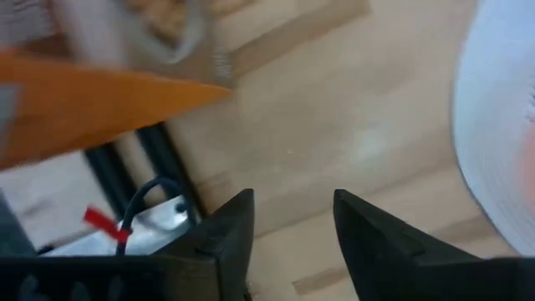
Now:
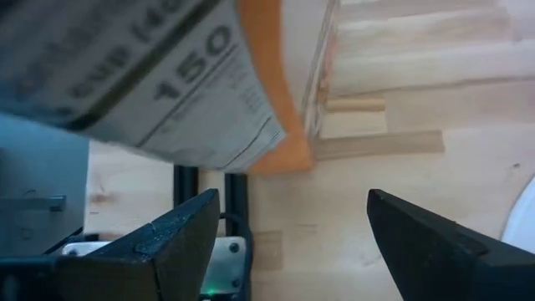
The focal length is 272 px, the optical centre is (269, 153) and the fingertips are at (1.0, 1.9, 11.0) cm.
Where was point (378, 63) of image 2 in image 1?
out of view
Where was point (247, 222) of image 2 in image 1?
[187, 177]
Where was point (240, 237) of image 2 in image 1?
[180, 196]
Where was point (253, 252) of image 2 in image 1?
[206, 201]
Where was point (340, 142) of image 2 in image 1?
[253, 46]
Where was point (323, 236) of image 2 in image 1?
[269, 160]
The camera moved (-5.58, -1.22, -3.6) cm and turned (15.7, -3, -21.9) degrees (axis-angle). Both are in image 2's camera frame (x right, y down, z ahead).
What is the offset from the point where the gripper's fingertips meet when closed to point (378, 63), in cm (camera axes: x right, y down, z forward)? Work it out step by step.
Same point in image 1: out of view, so can't triangulate
Estimated depth ≈ 29.6 cm
Right of the camera = (x − centre x) × depth / focal length = (378 − 269) × 29.6 / 272 = 11.9 cm
Down from the camera = (y − centre y) × depth / focal length = (63 − 153) × 29.6 / 272 = -9.8 cm
From the fingertips = (right, down, depth) − fingertips = (11.9, -9.8, 29.6) − (1.0, 1.9, 11.0) = (10.9, -11.7, 18.6) cm
If I closed now, would that point be between the fingertips? no
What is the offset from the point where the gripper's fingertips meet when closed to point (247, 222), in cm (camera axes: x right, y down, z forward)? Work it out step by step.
Same point in image 1: (187, 177)
Lens distortion: small
Corrected for the turn = (187, 177) rotated by (-15.7, 3, 21.9) degrees = (181, 221)
Parallax in x = 181 − 247 = -66 px
Pixels from centre = 181 − 269 = -88 px
Depth = (focal length × move right − pixels from centre × move ahead) / parallax = (272 × (-5.58) − (-88) × (-3.6)) / (-66) = (-1517.76 − 316.8) / (-66) = -1834.56 / (-66) = 27.8 cm
Right of the camera = (x − centre x) × depth / focal length = (247 − 269) × 27.8 / 272 = -2.2 cm
Down from the camera = (y − centre y) × depth / focal length = (222 − 153) × 27.8 / 272 = 7.1 cm
From the fingertips = (right, down, depth) − fingertips = (-2.2, 7.1, 27.8) − (1.0, 1.9, 11.0) = (-3.2, 5.2, 16.8) cm
If I closed now, would that point be between the fingertips? no
